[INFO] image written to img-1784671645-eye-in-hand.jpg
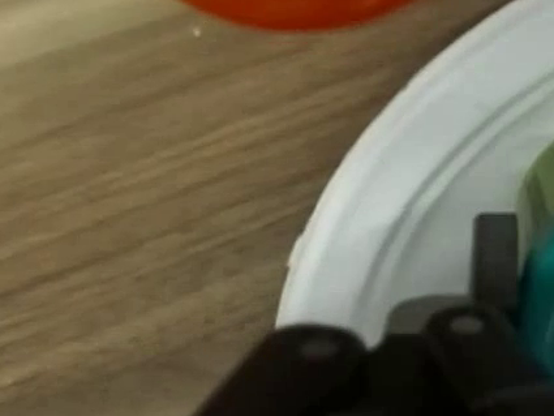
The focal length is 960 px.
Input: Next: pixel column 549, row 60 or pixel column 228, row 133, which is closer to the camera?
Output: pixel column 549, row 60
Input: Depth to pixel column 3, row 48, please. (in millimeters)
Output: 213
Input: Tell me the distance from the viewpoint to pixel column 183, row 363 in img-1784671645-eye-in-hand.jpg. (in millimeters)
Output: 240
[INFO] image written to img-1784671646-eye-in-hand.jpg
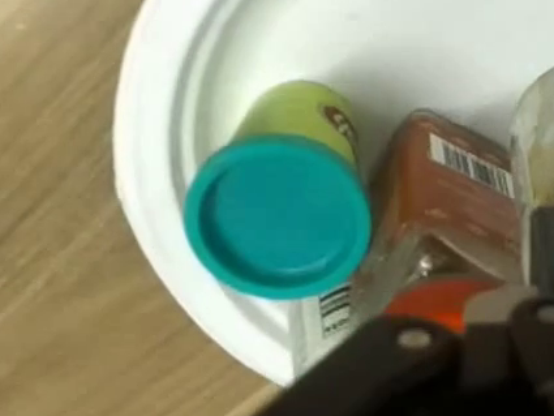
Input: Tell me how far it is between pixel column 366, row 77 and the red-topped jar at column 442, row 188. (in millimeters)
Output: 59
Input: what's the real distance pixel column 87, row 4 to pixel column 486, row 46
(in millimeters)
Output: 121
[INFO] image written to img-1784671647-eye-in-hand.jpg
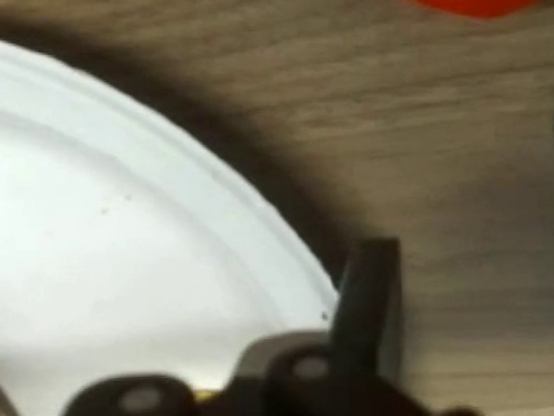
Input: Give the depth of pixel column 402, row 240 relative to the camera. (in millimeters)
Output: 236
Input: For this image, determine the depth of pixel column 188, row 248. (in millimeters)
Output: 247
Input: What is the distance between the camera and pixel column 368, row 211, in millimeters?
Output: 234
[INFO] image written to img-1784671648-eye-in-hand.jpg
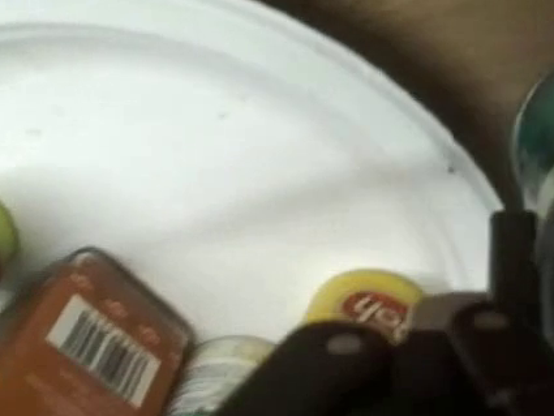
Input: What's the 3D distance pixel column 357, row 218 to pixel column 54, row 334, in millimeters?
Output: 80
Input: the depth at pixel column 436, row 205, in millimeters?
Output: 232
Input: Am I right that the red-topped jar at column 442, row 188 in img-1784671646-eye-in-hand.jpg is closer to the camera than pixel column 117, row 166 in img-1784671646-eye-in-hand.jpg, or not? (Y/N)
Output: Y.
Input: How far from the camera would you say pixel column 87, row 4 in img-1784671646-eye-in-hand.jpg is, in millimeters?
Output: 303
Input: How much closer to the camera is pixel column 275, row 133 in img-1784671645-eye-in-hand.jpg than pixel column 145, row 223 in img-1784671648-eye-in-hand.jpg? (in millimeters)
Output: 61
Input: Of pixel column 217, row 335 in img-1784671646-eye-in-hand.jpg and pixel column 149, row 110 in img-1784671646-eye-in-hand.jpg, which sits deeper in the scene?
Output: pixel column 217, row 335 in img-1784671646-eye-in-hand.jpg
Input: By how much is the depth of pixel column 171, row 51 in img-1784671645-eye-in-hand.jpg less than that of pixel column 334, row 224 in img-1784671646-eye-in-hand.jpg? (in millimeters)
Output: 60
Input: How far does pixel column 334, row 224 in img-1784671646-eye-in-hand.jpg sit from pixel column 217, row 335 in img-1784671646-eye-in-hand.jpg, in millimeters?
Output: 87
